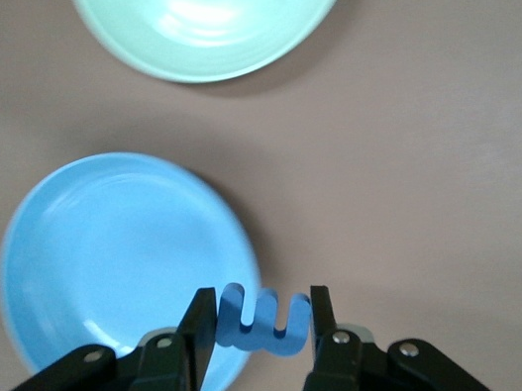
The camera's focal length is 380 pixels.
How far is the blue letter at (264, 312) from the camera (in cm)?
14.3
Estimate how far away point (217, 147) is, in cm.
28.2
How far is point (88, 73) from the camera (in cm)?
29.5
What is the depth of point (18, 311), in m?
0.295
